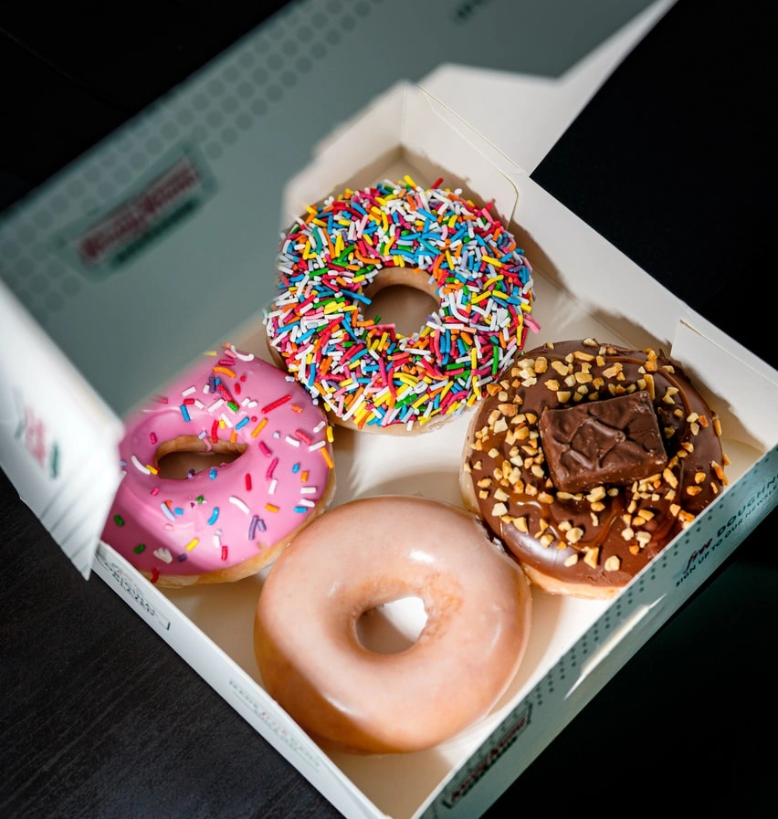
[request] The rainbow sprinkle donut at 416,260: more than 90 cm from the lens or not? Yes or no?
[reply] no
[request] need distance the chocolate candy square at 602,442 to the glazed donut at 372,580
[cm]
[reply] about 8.5 cm
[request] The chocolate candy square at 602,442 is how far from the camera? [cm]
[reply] about 48.8 cm
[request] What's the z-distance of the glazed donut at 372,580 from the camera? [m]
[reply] about 0.499 m
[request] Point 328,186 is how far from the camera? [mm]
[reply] about 579 mm
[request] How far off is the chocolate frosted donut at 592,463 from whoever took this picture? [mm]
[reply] about 486 mm
